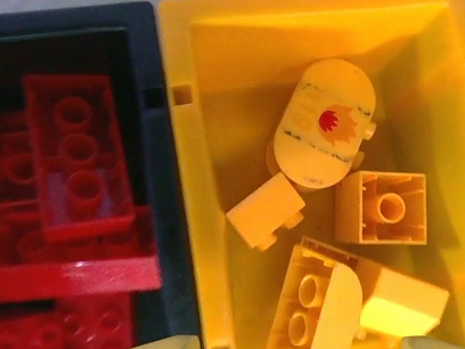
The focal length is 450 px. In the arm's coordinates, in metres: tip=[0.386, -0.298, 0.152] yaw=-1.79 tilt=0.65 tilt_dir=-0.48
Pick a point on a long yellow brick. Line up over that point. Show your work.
Long yellow brick: at (306, 327)
Going straight down, the gripper lands at: (248, 280)
Offset right in the picture ≈ 0.019 m
Offset up in the picture ≈ -0.014 m
Picture right, in the arm's axes = (cos(yaw), sin(yaw)) = (cos(-1.79), sin(-1.79)) = (-0.217, -0.976)
Picture up, in the arm's axes = (-sin(yaw), cos(yaw)) = (0.976, -0.217)
Move = offset right · picture right + offset up · picture up = 0.019 · (-0.217, -0.976) + (-0.014) · (0.976, -0.217) = (-0.018, -0.016) m
Target = tip + move = (0.386, -0.298) + (-0.018, -0.016) = (0.368, -0.314) m
Distance to move = √((-0.018)² + (-0.016)²) = 0.024 m
Lined up before the move (within 0.02 m)? 0.024 ≥ 0.02, so no
